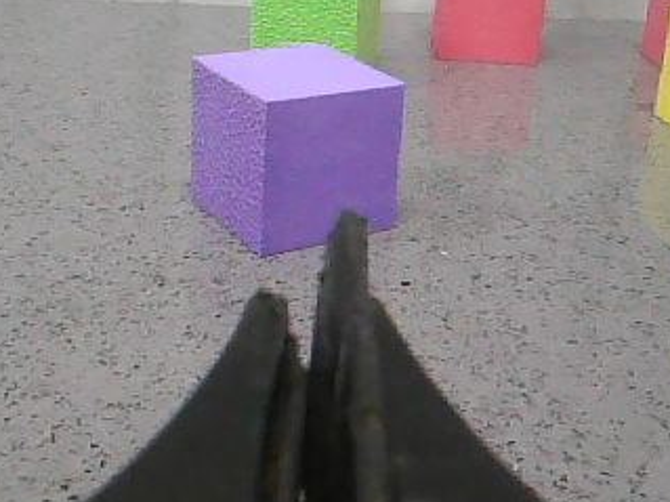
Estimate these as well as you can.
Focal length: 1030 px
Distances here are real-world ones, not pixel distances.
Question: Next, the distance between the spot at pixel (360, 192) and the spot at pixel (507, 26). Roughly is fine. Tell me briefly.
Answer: Just about 11 inches.

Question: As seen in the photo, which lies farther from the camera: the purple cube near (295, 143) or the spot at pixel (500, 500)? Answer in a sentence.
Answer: The purple cube near (295, 143) is the farther one.

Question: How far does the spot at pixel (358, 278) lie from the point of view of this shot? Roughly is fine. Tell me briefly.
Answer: Approximately 5 inches.

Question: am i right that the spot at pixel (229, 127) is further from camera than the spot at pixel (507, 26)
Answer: No.

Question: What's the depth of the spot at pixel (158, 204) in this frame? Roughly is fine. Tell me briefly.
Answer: Approximately 16 inches.

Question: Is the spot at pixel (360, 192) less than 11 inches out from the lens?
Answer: No.

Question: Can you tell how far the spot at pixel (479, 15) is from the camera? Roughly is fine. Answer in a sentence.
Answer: The depth is 24 inches.

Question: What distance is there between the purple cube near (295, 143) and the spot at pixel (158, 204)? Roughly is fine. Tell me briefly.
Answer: roughly 3 inches

